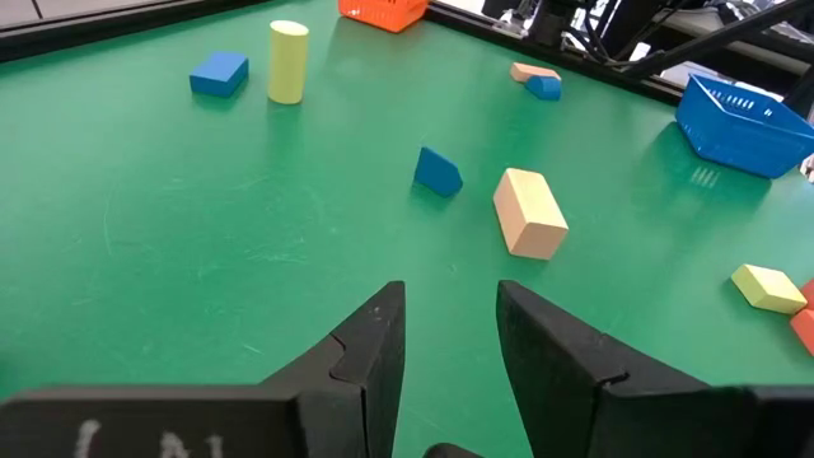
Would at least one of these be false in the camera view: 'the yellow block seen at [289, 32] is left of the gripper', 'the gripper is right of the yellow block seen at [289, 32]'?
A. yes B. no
B
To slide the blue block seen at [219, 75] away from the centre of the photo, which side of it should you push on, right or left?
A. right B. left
A
